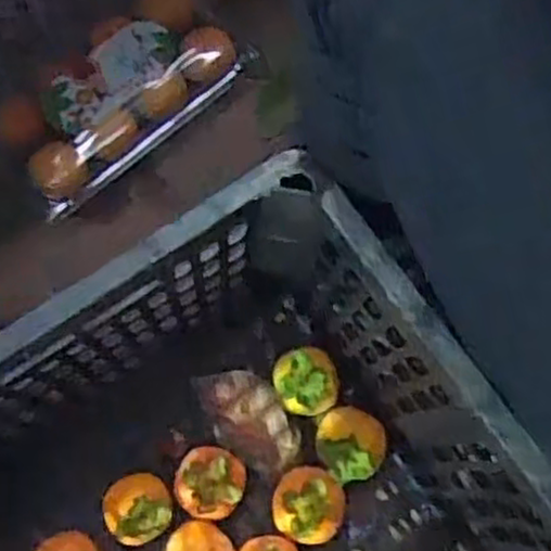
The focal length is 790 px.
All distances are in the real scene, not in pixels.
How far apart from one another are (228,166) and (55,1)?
0.219 meters

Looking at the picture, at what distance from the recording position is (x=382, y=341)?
0.539m

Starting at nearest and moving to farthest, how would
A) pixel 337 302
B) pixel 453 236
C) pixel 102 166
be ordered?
pixel 453 236 → pixel 337 302 → pixel 102 166

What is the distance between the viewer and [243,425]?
687mm

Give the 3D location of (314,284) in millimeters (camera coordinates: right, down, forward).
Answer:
(28, 7, 598)

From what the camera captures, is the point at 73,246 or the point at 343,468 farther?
the point at 73,246

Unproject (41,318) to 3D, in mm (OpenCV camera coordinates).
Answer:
(-130, 24, 436)

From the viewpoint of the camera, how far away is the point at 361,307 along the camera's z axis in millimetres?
531

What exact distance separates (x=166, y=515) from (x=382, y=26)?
17.05 inches

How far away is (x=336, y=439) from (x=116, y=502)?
0.185 m

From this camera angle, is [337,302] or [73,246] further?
[73,246]

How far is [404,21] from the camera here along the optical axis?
1.223ft

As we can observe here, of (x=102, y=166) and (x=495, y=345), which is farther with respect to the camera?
(x=102, y=166)

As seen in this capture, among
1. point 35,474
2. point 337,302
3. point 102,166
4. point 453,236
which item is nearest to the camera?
point 453,236

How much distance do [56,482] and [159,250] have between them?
293 mm

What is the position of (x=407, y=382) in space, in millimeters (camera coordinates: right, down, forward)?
(89, 72, 547)

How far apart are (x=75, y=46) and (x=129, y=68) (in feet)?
0.202

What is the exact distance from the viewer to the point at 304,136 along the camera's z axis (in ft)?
2.625

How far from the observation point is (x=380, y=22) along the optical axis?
0.368 m

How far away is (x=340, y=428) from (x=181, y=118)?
32.0cm

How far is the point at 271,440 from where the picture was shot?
689 millimetres

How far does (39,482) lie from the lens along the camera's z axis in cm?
63.4

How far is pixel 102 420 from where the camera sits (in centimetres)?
67.7
